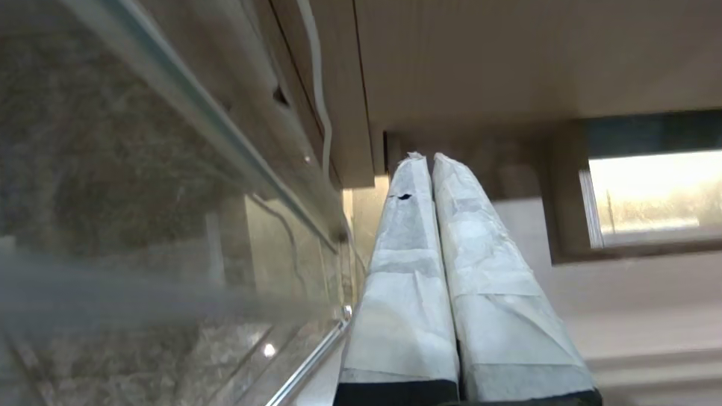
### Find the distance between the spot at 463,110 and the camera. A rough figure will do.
45 centimetres

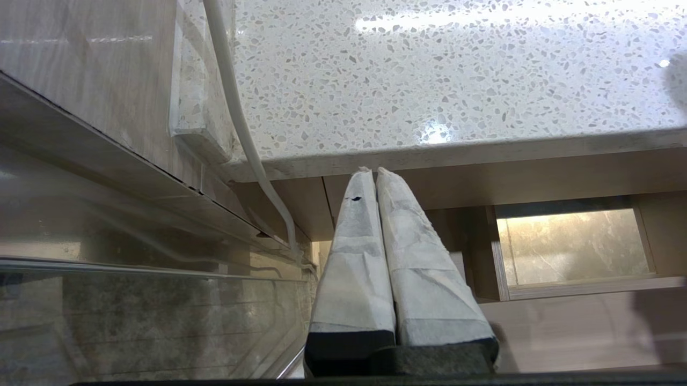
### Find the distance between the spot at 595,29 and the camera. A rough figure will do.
17 centimetres

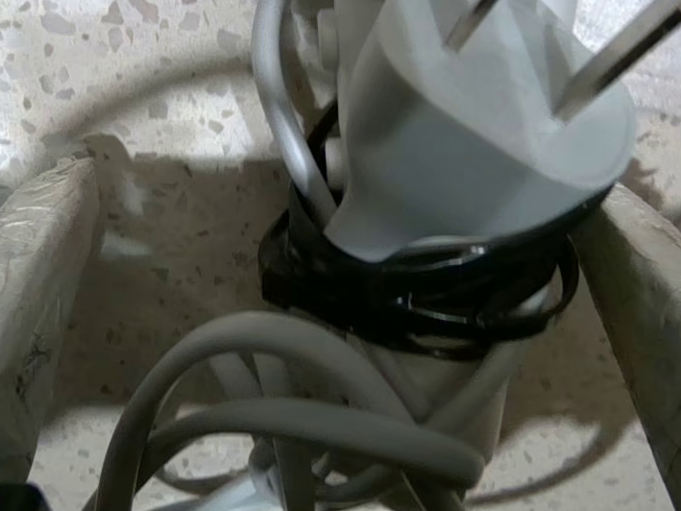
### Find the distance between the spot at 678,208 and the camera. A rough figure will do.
16 centimetres

